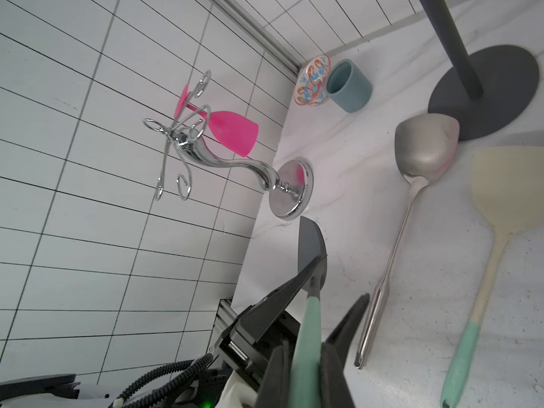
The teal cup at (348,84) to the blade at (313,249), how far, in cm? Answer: 38.6 centimeters
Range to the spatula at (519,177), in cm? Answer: 29.7 centimeters
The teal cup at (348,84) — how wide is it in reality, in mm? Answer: 100 millimeters
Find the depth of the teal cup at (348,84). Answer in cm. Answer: 49.7 centimeters
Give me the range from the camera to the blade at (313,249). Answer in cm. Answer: 23.1 centimeters
